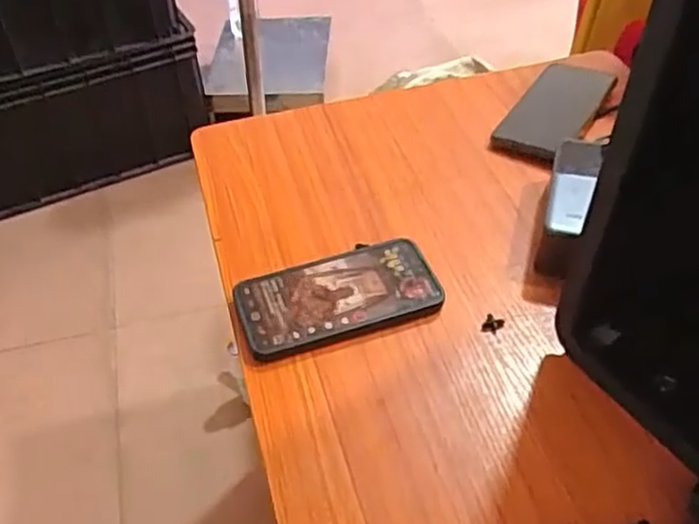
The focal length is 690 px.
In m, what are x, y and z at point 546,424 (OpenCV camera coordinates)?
(0.141, 0.117, 0.489)

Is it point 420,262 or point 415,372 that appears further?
point 420,262

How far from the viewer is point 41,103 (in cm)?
161.2

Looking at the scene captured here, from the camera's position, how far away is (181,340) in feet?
4.47

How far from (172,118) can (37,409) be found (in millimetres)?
774

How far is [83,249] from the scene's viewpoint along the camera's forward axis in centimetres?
155.4

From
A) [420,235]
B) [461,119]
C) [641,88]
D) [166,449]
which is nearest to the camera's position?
[641,88]

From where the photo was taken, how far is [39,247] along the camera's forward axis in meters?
1.58

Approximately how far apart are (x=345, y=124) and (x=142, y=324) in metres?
0.82

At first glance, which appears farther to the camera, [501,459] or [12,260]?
[12,260]

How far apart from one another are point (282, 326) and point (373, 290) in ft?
0.27

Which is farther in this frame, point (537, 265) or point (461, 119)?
point (461, 119)

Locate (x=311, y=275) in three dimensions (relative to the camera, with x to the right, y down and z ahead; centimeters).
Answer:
(-3.2, 1.2, 58.0)

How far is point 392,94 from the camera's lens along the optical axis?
81.5 centimetres

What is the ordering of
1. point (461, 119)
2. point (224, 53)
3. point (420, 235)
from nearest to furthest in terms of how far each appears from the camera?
point (420, 235) → point (461, 119) → point (224, 53)

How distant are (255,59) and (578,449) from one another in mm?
1407

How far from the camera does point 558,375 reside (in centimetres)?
51.7

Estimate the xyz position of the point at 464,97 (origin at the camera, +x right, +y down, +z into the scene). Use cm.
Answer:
(12.9, -18.2, 78.7)

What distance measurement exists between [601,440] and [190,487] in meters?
0.83

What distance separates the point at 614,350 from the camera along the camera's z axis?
1.630ft

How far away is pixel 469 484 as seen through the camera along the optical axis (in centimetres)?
45.4

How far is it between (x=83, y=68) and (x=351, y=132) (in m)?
1.03

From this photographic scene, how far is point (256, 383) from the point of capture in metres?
0.52
